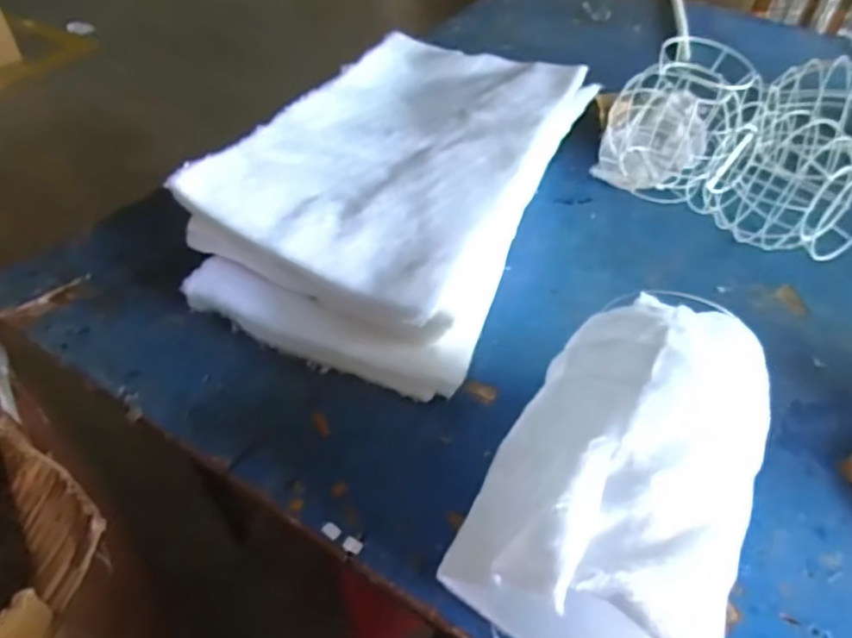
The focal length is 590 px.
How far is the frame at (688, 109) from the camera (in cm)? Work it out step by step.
Edges: (733, 50), (622, 190)
Real size ≈ 21.0 cm
Size in pixels = √((733 - 622)² + (190 - 50)²) = 179 px
Distance from the camera = focal length × real size / size in pixels = 590 × 21.0 / 179 = 69.2 cm
